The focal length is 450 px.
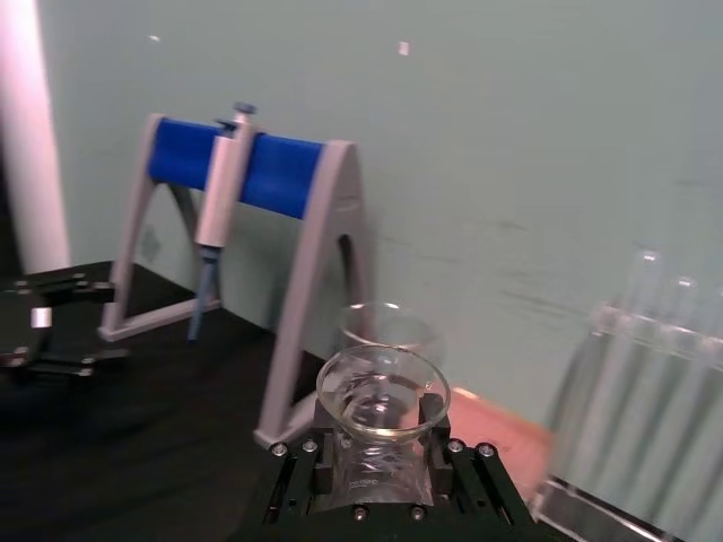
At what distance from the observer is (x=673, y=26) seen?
29.5 cm

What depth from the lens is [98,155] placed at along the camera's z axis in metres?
0.823

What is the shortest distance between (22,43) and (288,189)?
806 mm

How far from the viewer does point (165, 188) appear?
72.1 cm

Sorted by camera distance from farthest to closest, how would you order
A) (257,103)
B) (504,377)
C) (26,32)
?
(26,32), (257,103), (504,377)

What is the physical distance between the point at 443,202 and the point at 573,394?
205 millimetres

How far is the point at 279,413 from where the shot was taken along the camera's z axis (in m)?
0.395

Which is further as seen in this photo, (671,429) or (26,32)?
(26,32)

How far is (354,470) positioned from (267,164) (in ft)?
1.085

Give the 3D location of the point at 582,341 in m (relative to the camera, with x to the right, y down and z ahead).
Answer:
(0.188, 0.059, 0.372)

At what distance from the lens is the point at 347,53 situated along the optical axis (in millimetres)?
453

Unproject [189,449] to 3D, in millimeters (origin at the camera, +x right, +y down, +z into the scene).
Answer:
(-150, 158, 391)

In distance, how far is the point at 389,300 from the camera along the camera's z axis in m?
0.485

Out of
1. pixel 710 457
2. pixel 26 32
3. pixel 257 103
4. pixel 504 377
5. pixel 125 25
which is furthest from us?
pixel 26 32

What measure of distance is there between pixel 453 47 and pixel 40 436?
1.631 ft

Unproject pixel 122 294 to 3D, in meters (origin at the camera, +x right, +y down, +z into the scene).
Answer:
(-0.285, 0.028, 0.533)

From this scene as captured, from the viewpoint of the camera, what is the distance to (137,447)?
1.266 ft

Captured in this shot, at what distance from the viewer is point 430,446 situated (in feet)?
0.465

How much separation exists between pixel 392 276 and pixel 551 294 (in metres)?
0.162

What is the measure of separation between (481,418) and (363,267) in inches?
7.01

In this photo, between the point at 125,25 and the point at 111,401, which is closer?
the point at 111,401

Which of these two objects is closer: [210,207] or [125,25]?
[210,207]

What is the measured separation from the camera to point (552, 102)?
34.8cm
